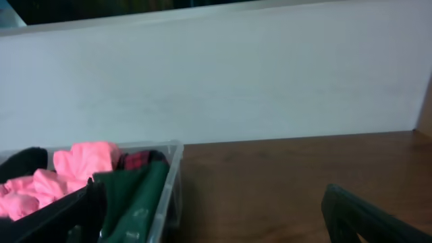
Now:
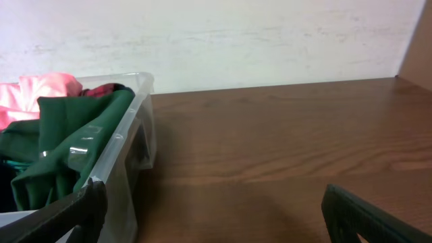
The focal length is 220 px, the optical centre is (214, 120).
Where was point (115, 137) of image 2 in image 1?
[157, 217]
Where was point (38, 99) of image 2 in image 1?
[94, 174]
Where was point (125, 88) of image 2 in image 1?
[159, 154]
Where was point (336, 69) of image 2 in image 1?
[351, 124]
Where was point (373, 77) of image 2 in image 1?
[390, 130]
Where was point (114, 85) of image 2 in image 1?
[149, 152]
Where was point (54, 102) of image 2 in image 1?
[105, 178]
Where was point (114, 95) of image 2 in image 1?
[151, 168]
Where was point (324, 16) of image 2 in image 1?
[336, 77]
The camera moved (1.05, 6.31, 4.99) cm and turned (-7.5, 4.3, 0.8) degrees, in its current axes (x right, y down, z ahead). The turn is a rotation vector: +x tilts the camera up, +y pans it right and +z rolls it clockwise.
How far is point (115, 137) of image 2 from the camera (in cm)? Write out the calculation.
Match in image 1: (157, 217)
Lens distortion: small
Without the rotation = (157, 217) rotated by (7.5, -4.3, -0.8) degrees = (143, 187)
Parallax in y = 187 − 137 = 50 px
Pixels from centre = 187 − 120 = 67 px
Depth = (focal length × move down − pixels from centre × move ahead) ÷ parallax = (220 × 6.31 − 67 × 4.99) ÷ 50 = (1388.2 − 334.33) ÷ 50 = 1053.87 ÷ 50 = 21.1 cm
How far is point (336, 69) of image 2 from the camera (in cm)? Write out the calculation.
Match in image 1: (351, 124)
Lens distortion: small
Without the rotation = (351, 124) rotated by (7.5, -4.3, -0.8) degrees = (330, 94)
Parallax in y = 94 − 69 = 25 px
Pixels from centre = 94 − 120 = -26 px
Depth = (focal length × move down − pixels from centre × move ahead) ÷ parallax = (220 × 6.31 − (-26) × 4.99) ÷ 25 = (1388.2 − (-129.74)) ÷ 25 = 1517.94 ÷ 25 = 60.7 cm
